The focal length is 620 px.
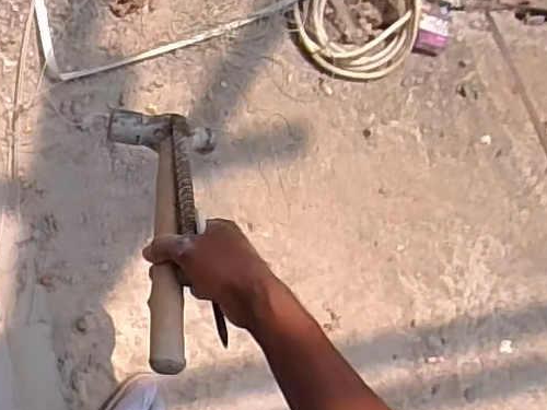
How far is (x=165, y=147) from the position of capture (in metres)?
0.644

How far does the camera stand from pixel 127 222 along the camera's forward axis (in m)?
0.867

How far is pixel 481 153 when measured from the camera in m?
1.158

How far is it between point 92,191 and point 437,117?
58.8cm

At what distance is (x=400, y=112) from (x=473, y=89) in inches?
5.66

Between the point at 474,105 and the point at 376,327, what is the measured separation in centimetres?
40.9

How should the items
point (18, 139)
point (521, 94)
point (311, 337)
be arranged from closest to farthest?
1. point (311, 337)
2. point (18, 139)
3. point (521, 94)

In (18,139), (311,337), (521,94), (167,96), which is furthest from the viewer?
(521,94)

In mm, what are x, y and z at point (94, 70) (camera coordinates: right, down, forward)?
(-247, -187, 831)

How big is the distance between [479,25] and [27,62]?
2.506 feet

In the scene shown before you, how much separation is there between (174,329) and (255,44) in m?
0.568

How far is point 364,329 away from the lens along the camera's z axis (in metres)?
1.060

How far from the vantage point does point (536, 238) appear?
1225mm

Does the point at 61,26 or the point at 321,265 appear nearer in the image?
the point at 61,26

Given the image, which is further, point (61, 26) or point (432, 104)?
point (432, 104)

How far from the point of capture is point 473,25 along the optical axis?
1162 mm

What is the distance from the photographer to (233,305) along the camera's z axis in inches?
19.47

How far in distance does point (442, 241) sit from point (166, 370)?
0.754m

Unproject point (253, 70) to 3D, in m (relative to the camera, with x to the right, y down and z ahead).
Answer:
(-0.036, -0.201, 0.954)

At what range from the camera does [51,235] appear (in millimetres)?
819

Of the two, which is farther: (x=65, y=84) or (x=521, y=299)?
(x=521, y=299)

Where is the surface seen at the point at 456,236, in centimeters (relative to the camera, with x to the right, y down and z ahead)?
(29.9, 5.7, 115.3)

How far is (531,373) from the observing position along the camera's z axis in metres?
1.249
